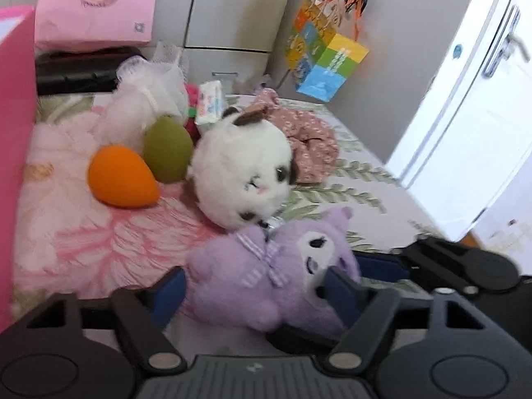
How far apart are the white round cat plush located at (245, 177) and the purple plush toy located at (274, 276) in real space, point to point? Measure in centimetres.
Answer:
About 5.9cm.
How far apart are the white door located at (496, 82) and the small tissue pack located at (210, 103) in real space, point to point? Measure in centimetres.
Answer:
About 80.9cm.
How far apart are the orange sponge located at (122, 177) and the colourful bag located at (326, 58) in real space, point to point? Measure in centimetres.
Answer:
About 65.5cm.
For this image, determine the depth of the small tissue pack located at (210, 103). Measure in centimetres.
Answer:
About 26.1cm.
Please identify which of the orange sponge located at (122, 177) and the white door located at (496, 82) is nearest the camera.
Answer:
The orange sponge.
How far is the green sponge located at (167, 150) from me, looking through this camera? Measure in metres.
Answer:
About 0.217m.
